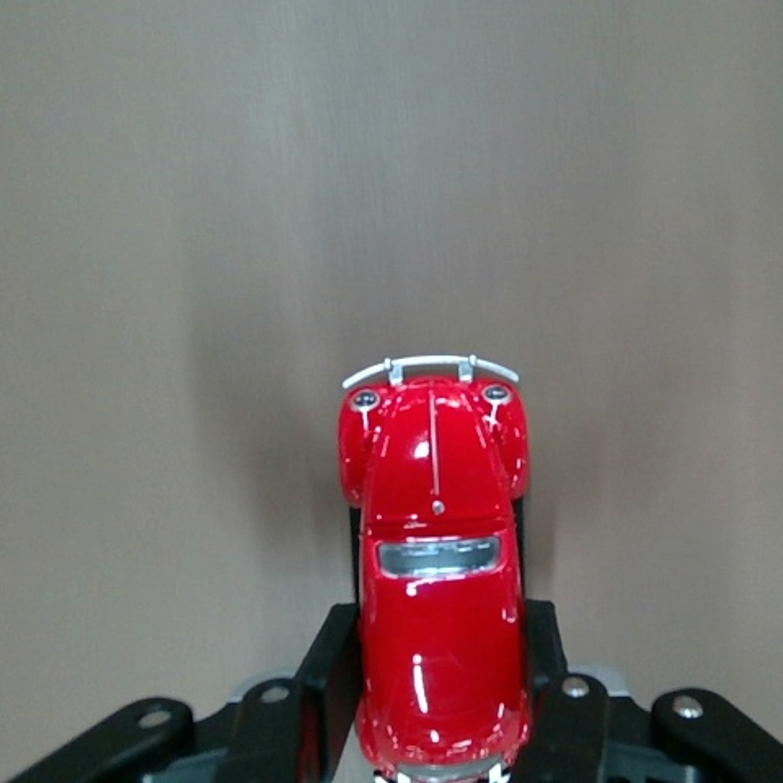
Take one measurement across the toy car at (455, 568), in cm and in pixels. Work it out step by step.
Real span: about 3.5 cm
Opposite edges: (355, 569), (521, 568)
Span in pixels = sqrt((521 - 355)^2 + (569 - 568)^2) = 166 px
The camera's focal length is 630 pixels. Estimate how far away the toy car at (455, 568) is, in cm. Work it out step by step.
Distance from the camera = focal length * real span / span in pixels = 630 * 3.5 / 166 = 13.3 cm
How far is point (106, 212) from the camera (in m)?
0.15
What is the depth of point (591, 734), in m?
0.10
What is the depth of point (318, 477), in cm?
16.2
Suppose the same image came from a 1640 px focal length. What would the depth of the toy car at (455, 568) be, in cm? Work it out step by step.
Distance from the camera = focal length * real span / span in pixels = 1640 * 3.5 / 166 = 34.6 cm
